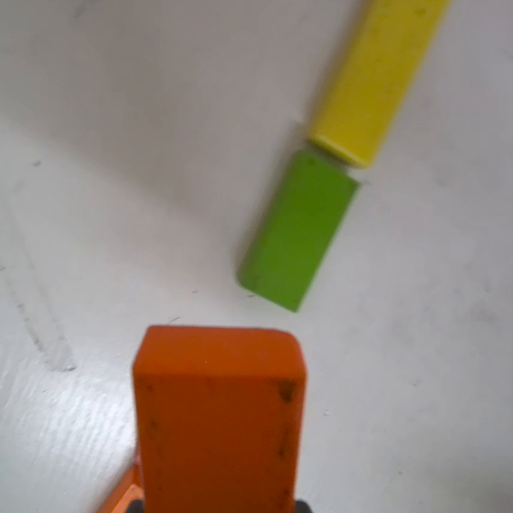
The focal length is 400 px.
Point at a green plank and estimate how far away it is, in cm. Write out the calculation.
Position in the image: (299, 227)
Edges: (266, 210), (331, 243)
Apparent span = √((331 - 266)² + (243 - 210)²) = 73 px
Real span ≈ 3.1 cm
Depth = focal length · real span / apparent span = 400 · 3.1 / 73 = 17.0 cm
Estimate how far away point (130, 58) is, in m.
0.156
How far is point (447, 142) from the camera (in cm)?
18.5
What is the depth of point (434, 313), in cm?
20.7
